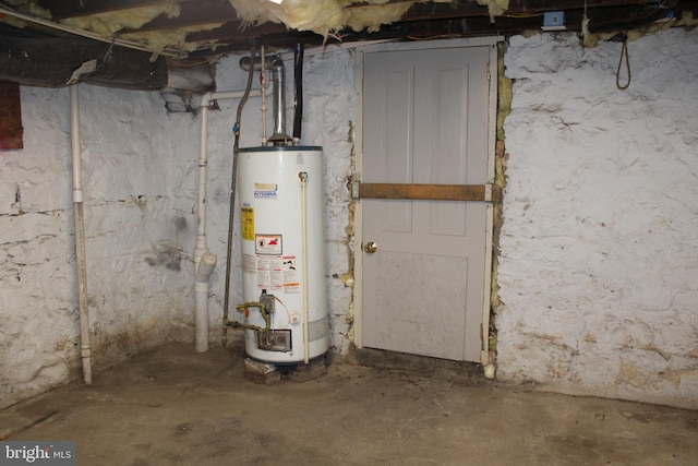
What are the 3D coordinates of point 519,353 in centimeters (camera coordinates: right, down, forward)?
(96, 68, 320)

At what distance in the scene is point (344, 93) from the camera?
341 centimetres

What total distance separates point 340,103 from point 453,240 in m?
1.07

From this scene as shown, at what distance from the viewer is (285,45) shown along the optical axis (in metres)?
3.34

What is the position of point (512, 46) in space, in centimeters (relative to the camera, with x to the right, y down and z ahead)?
(87, -99, 303)

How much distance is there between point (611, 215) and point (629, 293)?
1.37ft

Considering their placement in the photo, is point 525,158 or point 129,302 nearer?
point 525,158

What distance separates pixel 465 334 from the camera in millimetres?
3268

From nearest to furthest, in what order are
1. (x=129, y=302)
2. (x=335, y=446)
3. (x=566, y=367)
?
(x=335, y=446), (x=566, y=367), (x=129, y=302)

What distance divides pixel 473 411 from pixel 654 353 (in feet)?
3.24

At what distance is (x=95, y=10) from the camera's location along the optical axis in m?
2.53

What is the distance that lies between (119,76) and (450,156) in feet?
6.08

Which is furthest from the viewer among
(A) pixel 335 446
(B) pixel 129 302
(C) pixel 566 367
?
(B) pixel 129 302

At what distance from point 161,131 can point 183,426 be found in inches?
79.2

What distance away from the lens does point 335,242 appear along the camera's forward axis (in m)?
3.53

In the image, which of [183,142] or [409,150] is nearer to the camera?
[409,150]

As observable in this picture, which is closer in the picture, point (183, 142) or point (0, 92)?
point (0, 92)

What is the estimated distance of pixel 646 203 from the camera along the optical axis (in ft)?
9.45

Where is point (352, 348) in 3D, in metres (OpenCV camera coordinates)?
(0.02, 0.73, 3.58)

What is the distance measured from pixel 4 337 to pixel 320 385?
168cm

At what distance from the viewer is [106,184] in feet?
11.4

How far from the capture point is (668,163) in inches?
111

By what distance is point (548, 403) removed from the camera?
304 cm
